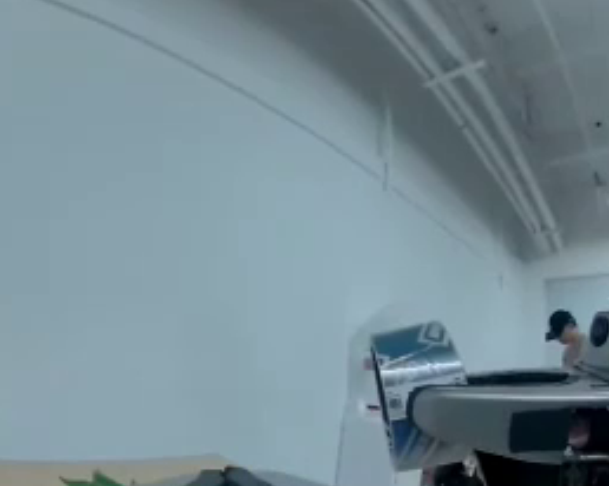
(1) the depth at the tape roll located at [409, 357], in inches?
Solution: 8.1 in
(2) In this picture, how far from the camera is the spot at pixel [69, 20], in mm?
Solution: 960 mm
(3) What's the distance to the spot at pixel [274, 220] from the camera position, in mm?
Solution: 1452 mm
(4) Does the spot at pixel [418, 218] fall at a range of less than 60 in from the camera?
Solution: Nope
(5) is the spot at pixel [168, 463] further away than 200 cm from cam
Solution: Nope
